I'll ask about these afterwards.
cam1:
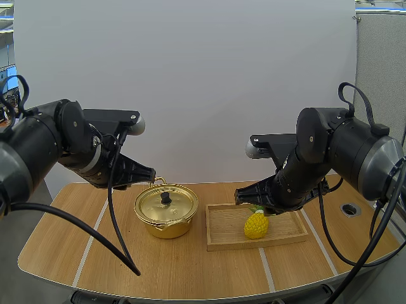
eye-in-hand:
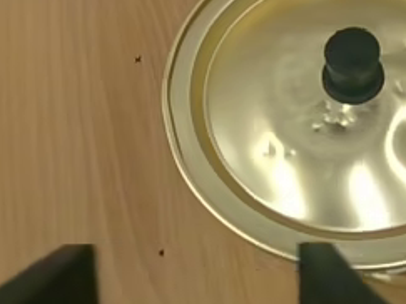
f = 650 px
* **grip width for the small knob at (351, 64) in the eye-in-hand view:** 0.024 m
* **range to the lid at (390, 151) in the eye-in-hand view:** 0.276 m
